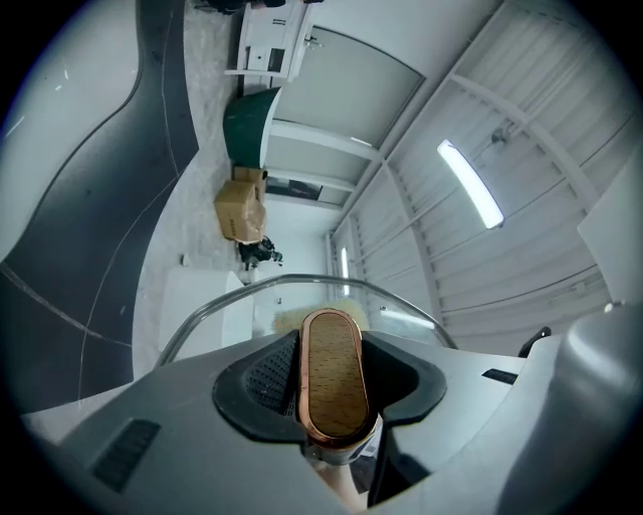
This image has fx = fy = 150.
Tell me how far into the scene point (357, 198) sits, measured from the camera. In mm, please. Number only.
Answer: 3787
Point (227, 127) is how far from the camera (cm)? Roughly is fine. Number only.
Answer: 143
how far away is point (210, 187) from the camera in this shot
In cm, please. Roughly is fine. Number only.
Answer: 155
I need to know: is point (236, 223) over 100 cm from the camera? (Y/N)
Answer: Y
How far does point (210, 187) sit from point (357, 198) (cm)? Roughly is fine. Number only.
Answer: 324
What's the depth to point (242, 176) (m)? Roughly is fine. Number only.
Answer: 2.16
